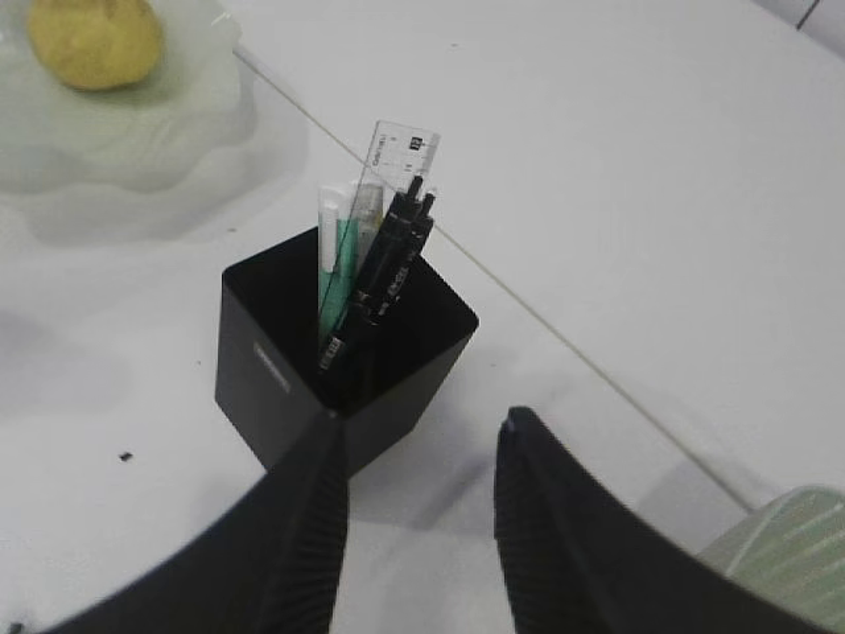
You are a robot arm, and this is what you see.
<question>Estimate the left/right move needed to align the gripper with the black pen holder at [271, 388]. Use cm. Roughly is fine.</question>
<answer>5 centimeters left</answer>
<question>How much farther forward along the approach axis is the yellow pear than the fingertips? Use cm. Roughly is fine.</question>
<answer>approximately 31 centimeters</answer>
<question>Which way to the yellow pear from the tool tip, left or right?</question>
<answer>left</answer>
<question>Would the gripper still be short of the black pen holder after advancing 20 centimeters in the direction it points?</question>
<answer>no</answer>
<question>in gripper frame, up/down to the yellow pear? Use cm. Roughly is fine.</question>
<answer>5 centimeters up</answer>
